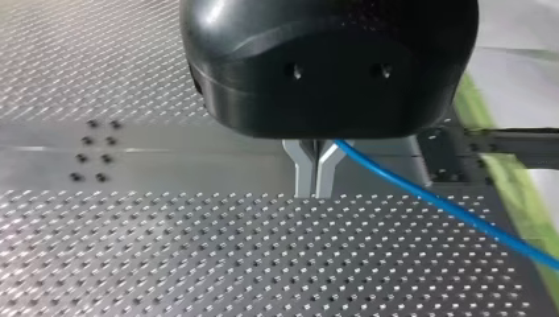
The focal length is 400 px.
- Between the point at (25,153) and the point at (8,69), which is at greater depth? Reply in plain English.
- Of the point at (25,153) and the point at (8,69), the one with the larger depth is the point at (8,69).
- Checking: how far is the point at (460,260) from my camera right now in cm? Reply in plain English.
- In camera coordinates, the point at (460,260) has a depth of 46 centimetres.
- What's the distance from my viewpoint to the point at (505,251) in cm? Reply in plain English.
- Measured from the camera, the point at (505,251) is 47 centimetres away.
- If you measured straight from the point at (505,251) to the point at (8,69) with a ruler, what would you get in cm? Reply in plain English.
- Taking depth into account, the point at (505,251) and the point at (8,69) are 73 centimetres apart.
- So how far away from us is the point at (462,196) in this picture in cm? Reply in plain English.
- From the look of it, the point at (462,196) is 52 centimetres from the camera.
